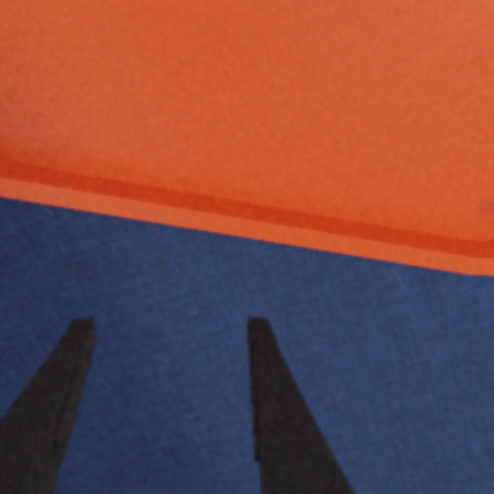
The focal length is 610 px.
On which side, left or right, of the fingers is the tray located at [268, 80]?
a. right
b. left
a

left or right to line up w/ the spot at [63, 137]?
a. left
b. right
a

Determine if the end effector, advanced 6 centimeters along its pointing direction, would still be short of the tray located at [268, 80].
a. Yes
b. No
a

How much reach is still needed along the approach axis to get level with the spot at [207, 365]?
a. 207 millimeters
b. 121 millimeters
b

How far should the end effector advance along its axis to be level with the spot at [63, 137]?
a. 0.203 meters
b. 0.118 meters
b

